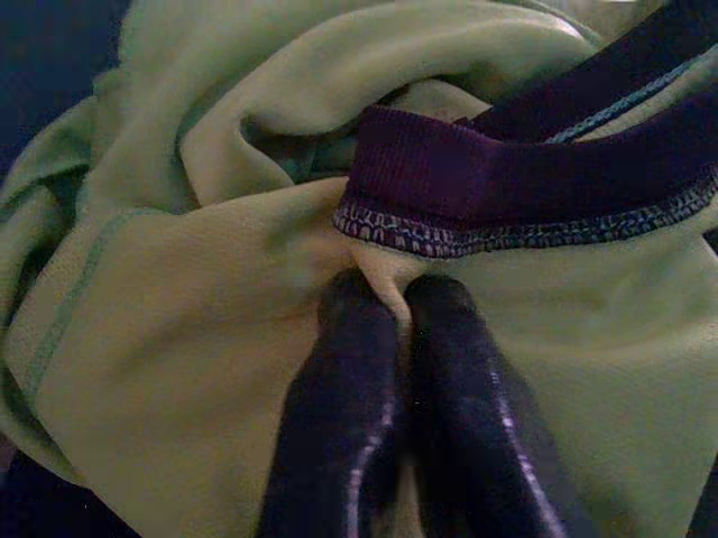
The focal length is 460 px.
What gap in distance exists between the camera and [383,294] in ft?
0.253

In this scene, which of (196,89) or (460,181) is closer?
(460,181)

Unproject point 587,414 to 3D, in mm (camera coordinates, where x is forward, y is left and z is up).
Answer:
(88, -45, -29)

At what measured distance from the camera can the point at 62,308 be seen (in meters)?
0.103

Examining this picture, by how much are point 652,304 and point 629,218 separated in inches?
0.81

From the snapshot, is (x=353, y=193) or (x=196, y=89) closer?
(x=353, y=193)

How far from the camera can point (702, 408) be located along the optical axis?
8.7cm

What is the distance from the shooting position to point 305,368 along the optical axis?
0.211 feet

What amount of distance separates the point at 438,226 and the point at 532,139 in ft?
0.100

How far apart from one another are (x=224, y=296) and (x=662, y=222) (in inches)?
3.71

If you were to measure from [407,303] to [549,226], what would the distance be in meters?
0.038

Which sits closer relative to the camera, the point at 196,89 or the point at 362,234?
the point at 362,234

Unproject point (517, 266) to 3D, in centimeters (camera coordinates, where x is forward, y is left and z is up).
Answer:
(9.4, -3.3, 0.1)

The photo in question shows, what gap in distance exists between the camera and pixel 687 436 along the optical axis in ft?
0.286

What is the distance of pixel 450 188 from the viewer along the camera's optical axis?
83 millimetres

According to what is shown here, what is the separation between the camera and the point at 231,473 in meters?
0.090

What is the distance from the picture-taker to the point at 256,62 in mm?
107

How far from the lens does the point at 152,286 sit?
95mm

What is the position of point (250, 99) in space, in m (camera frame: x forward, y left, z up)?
(0.095, 0.023, 0.036)

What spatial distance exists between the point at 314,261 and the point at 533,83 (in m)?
0.067
